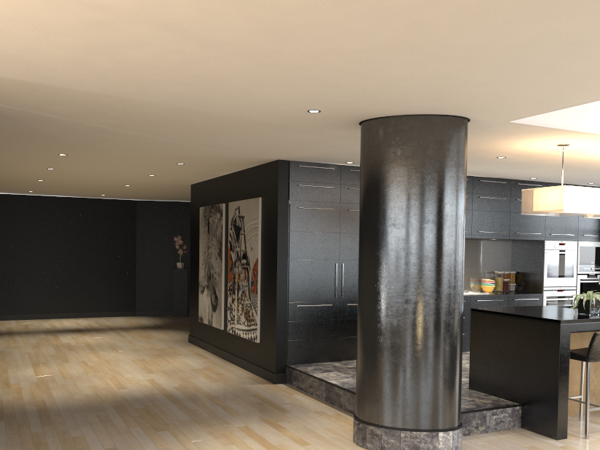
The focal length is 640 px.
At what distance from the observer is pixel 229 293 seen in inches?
362

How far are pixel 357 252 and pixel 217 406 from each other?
2766 millimetres

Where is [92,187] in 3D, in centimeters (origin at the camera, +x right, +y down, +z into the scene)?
(-390, -69, 1223)

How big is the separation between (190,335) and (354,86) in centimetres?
767

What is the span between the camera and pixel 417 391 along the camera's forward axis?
505 cm

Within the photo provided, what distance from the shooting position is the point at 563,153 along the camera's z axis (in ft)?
20.9

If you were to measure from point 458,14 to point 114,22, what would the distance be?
162 centimetres

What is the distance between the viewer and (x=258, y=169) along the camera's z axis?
8.41 meters

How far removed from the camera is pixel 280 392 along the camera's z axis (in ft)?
23.9

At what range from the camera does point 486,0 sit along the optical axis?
2.80 m

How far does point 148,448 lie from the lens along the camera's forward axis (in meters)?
5.19

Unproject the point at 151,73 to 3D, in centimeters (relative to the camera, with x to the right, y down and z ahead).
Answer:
(-92, -94, 408)

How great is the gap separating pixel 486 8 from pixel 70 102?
330 cm

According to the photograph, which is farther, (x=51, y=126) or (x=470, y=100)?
(x=51, y=126)

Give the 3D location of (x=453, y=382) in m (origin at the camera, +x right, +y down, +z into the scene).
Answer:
(1.24, 1.27, 5.09)

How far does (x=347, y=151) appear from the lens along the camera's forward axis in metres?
7.12

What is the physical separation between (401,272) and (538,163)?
11.7 feet

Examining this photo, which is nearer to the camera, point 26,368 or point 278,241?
point 278,241

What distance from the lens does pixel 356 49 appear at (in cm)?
352

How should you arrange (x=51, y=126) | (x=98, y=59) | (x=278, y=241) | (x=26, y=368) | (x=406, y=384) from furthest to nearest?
(x=26, y=368) → (x=278, y=241) → (x=51, y=126) → (x=406, y=384) → (x=98, y=59)

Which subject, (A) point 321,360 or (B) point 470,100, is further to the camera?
(A) point 321,360

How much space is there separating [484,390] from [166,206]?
10.5m

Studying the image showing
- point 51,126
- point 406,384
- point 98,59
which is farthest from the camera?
point 51,126
